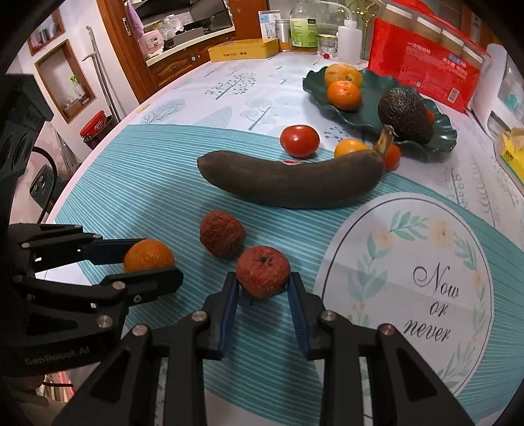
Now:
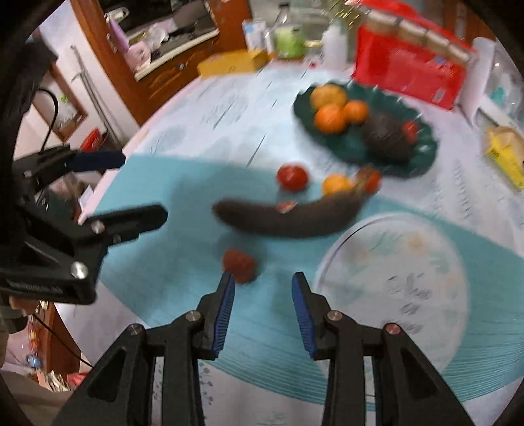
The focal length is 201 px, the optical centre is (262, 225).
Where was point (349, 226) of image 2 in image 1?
[365, 201]
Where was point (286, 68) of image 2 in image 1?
[299, 56]
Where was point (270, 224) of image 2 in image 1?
[268, 181]
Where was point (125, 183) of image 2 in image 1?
[115, 151]
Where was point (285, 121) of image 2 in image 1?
[293, 95]
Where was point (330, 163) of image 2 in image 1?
[342, 136]
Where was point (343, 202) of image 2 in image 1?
[362, 162]
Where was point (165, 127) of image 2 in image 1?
[166, 100]
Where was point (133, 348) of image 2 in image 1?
on the gripper
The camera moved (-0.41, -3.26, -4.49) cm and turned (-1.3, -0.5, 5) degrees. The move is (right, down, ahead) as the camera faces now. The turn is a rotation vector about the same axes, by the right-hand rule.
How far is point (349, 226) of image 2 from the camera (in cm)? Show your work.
Same point in image 1: (365, 201)
Lens distortion: too large to triangulate
Depth: about 19.6 cm
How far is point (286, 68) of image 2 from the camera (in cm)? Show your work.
Same point in image 1: (299, 56)
Lens distortion: too large to triangulate
Depth: about 40.2 cm
